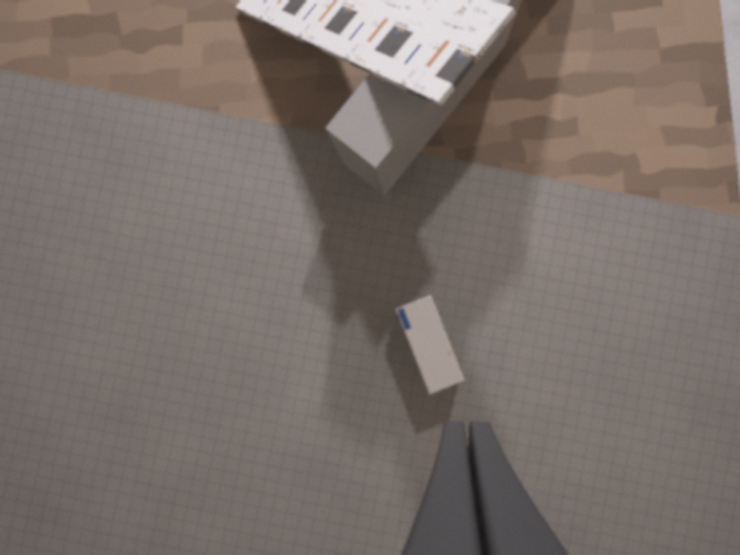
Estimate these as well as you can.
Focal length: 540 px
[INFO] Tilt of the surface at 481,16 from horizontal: 33°
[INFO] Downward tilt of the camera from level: 85°
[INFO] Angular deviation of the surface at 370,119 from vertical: 90°
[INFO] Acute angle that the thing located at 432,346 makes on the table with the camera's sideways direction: 69°
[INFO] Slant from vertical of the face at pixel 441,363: 90°
